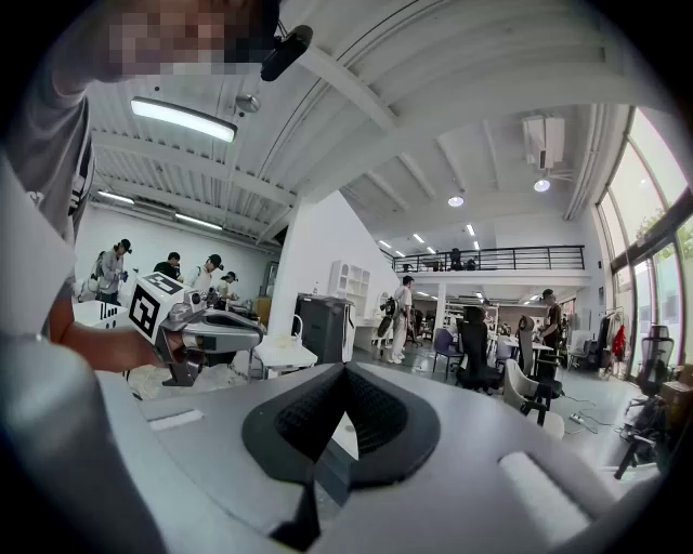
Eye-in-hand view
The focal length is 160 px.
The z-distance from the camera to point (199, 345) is 0.17 m.
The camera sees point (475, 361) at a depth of 1.33 m.
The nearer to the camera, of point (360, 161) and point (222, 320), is point (222, 320).
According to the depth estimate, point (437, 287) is 6.52 m from the camera.
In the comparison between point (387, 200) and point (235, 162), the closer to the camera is point (235, 162).
